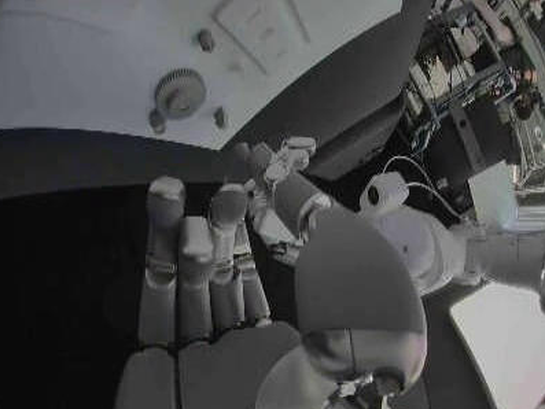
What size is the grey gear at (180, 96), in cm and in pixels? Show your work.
Real size ≈ 4.9 cm
Edges: (180, 69), (180, 120)
Apparent size = 120 - 69 = 51 px
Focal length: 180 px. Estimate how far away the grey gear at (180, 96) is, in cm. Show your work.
Distance = focal length * real size / apparent size = 180 * 4.9 / 51 = 17.3 cm
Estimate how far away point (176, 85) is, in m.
0.159
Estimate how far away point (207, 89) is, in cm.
20.4
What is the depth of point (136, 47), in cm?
10.8
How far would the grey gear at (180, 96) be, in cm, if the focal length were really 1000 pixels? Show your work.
Distance = focal length * real size / apparent size = 1000 * 4.9 / 51 = 96.1 cm
